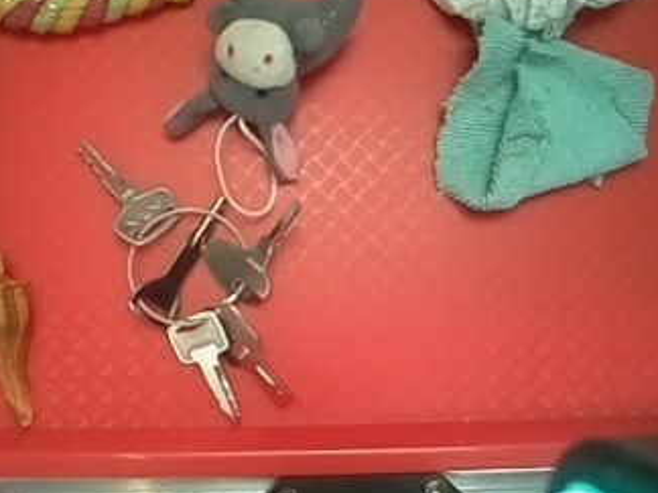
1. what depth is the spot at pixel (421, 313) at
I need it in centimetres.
28.7 centimetres
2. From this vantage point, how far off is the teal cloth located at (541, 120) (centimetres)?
29.1 centimetres
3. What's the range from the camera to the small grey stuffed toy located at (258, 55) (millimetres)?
267 millimetres
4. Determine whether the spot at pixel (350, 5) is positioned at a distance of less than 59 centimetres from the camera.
Yes
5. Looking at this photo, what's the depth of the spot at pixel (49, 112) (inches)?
11.8 inches
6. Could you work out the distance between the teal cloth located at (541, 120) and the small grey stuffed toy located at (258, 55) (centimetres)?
12.2 centimetres
